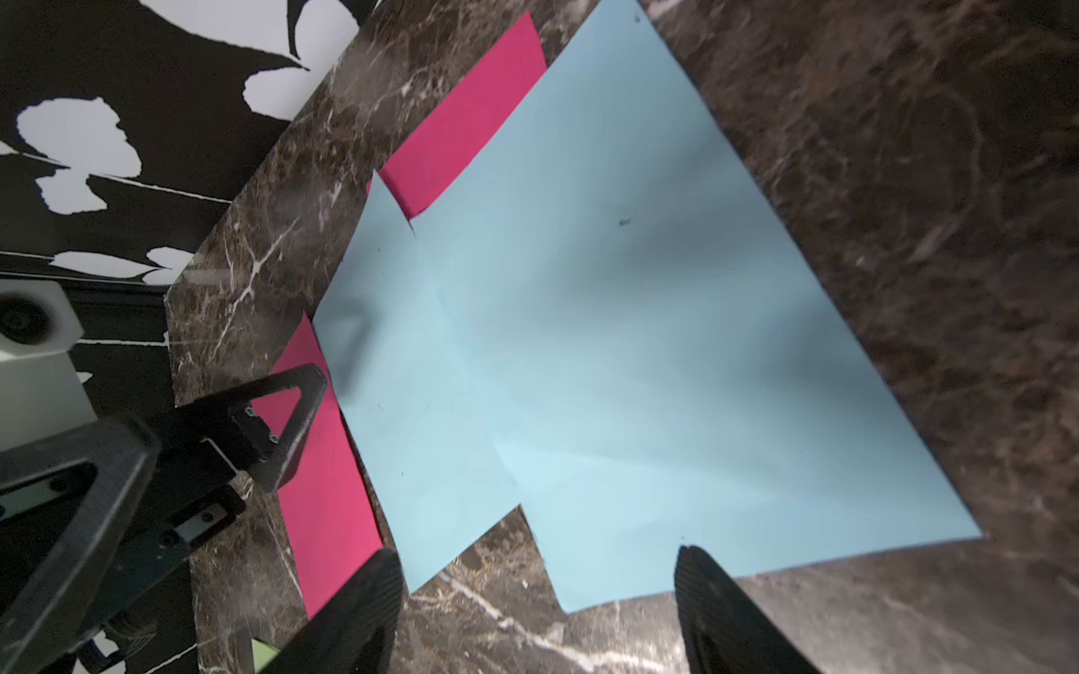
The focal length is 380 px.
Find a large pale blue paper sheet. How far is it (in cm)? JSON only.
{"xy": [691, 408], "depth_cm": 14.2}
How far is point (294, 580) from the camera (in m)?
0.346
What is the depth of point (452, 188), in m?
0.213
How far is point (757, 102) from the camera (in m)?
0.129
